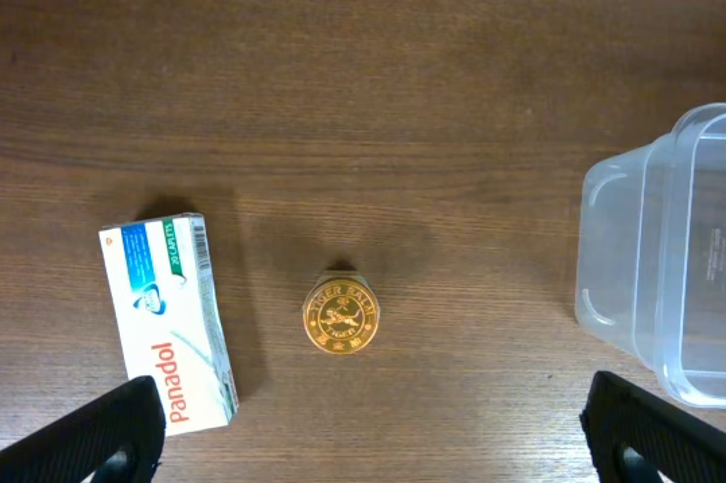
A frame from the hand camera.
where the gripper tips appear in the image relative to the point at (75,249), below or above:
Below
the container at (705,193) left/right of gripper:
Right
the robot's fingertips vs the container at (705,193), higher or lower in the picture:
Lower
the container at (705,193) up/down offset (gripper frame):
Down: 2.5 cm
